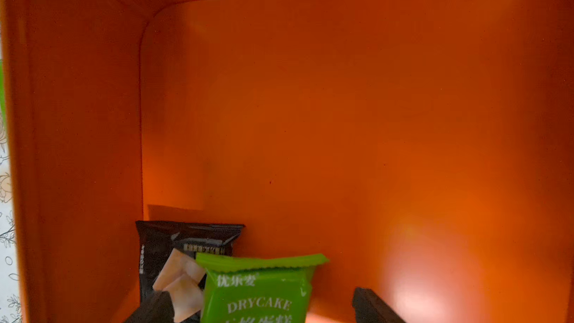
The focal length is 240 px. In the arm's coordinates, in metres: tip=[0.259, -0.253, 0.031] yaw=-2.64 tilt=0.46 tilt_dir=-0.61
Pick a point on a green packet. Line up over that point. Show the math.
Green packet: at (256, 311)
Going straight down, the gripper lands at: (257, 299)
Error right in the image ≈ 0.000 m
Error up in the image ≈ -0.004 m
Image right, in the arm's axes = (cos(yaw), sin(yaw)) = (cos(-2.64), sin(-2.64)) = (-0.877, -0.481)
Image up, in the arm's axes = (-sin(yaw), cos(yaw)) = (0.481, -0.877)
Move = error right × image right + error up × image up = 0.000 × (-0.877, -0.481) + (-0.004) × (0.481, -0.877) = (-0.002, 0.004) m
New position = tip + move = (0.259, -0.253) + (-0.002, 0.004) = (0.257, -0.249) m
Distance to move = √((-0.002)² + 0.004²) = 0.004 m
Lined up already (within 0.02 m)? 0.004 < 0.02, so yes
